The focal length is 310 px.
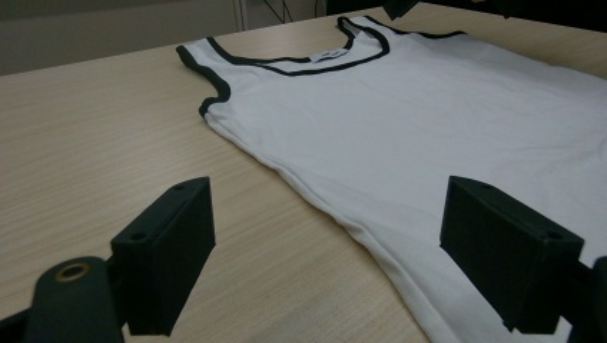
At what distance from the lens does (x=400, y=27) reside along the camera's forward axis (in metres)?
0.48

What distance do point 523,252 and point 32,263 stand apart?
0.20 metres

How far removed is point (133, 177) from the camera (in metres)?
0.20

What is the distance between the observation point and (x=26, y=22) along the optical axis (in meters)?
1.09

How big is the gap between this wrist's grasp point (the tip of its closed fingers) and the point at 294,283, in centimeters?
5.2

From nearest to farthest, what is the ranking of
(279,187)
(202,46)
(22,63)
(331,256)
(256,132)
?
(331,256) < (279,187) < (256,132) < (202,46) < (22,63)

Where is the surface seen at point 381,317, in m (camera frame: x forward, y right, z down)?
(0.126, 0.032, 0.060)

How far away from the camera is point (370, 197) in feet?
0.59

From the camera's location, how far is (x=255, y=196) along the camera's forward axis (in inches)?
7.29

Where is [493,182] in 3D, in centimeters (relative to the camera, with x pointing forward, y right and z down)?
(18.8, 11.5, 0.6)

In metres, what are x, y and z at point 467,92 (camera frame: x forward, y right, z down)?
(0.287, 0.152, -0.074)

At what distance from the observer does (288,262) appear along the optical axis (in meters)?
0.15

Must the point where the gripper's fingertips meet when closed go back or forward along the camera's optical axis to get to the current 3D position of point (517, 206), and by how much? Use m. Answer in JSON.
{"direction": "back", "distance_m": 0.035}

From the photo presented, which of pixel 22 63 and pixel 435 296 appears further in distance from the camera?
pixel 22 63

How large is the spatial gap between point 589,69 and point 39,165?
0.52 m

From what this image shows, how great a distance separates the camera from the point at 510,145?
218 millimetres

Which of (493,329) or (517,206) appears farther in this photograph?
(493,329)

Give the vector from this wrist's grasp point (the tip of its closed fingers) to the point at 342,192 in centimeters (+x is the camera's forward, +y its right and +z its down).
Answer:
(6.8, 1.3, 0.4)

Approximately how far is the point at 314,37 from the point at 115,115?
0.952ft

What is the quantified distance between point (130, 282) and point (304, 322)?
0.264ft

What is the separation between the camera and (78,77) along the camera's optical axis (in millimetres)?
345

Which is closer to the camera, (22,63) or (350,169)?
(350,169)

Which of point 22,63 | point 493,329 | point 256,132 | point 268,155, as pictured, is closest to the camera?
point 493,329

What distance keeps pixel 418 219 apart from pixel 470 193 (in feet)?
0.27

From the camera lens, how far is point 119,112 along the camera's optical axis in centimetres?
27.6

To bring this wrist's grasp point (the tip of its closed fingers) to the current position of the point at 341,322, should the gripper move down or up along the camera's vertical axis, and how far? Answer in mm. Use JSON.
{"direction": "down", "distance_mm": 54}

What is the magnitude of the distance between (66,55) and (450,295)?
1.56 metres
